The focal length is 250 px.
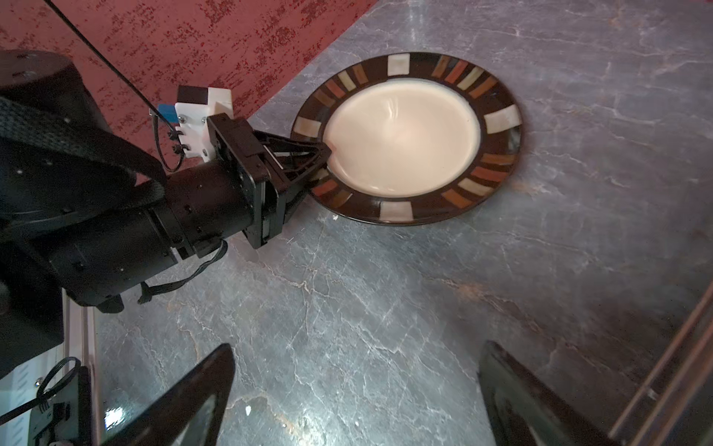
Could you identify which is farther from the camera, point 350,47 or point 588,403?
point 350,47

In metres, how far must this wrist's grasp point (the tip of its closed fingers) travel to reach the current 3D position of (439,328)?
0.13

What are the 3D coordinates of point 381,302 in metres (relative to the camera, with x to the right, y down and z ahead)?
(0.026, 0.070, 0.220)

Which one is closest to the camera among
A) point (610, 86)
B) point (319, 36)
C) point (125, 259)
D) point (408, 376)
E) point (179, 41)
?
point (125, 259)

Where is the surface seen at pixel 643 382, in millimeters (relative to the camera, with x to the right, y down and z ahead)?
(177, 94, 152)

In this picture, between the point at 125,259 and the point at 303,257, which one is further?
the point at 303,257

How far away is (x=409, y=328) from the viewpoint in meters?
0.20

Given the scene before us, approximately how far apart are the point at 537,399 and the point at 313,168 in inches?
7.95

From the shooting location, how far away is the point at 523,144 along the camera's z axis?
0.781ft

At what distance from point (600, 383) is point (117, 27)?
564 millimetres

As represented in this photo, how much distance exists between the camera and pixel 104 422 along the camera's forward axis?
0.863ft

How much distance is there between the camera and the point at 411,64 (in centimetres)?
29.8

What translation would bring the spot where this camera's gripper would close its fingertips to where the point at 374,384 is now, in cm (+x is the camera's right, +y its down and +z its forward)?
(1.8, 7.2, 10.2)

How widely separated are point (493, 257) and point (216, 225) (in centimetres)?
21.7

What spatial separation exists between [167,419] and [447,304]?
187 mm

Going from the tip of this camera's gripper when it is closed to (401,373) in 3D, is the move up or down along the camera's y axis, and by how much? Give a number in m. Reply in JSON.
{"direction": "down", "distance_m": 0.063}

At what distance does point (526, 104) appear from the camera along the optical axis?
25.4cm

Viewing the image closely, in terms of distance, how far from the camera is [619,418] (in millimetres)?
149

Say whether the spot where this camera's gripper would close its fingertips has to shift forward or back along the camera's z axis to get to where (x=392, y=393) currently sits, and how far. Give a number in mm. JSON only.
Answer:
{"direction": "forward", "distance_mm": 96}

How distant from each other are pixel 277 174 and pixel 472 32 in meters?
0.32

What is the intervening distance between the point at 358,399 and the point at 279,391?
0.236 ft

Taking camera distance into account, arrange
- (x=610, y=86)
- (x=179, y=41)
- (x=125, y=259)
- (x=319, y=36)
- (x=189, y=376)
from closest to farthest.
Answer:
(x=189, y=376) < (x=125, y=259) < (x=610, y=86) < (x=179, y=41) < (x=319, y=36)

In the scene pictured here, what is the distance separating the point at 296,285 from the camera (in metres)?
0.25

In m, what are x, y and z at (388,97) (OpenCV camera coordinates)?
(0.043, -0.131, 0.294)

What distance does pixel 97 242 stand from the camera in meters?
0.14

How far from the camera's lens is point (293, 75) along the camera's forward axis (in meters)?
0.47
